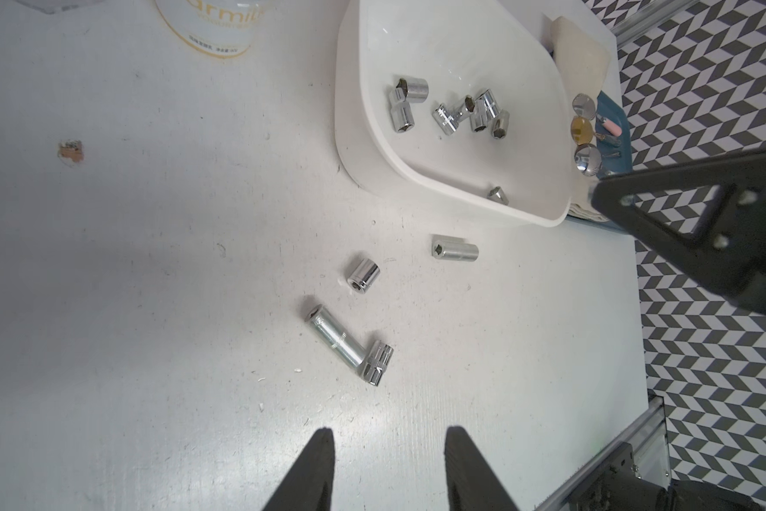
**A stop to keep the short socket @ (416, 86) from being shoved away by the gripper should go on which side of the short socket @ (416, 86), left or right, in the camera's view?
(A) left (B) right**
(B)

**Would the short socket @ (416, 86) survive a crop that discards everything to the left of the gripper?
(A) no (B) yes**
(B)

